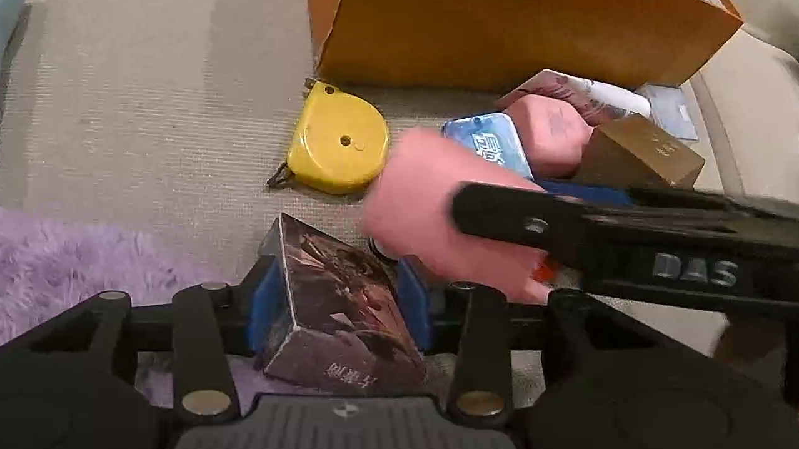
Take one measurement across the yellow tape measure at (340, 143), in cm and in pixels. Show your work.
Real size ~ 5.2 cm
Edges: (324, 192), (356, 96)
Apparent size = sqrt((356 - 324)**2 + (192 - 96)**2) = 101 px
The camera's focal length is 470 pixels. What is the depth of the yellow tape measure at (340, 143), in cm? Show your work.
Depth = focal length * real size / apparent size = 470 * 5.2 / 101 = 24.2 cm
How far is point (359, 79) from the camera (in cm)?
25.6
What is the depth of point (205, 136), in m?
0.234
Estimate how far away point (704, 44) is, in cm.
25.1
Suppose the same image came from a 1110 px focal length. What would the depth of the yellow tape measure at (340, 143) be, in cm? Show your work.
Depth = focal length * real size / apparent size = 1110 * 5.2 / 101 = 57.1 cm
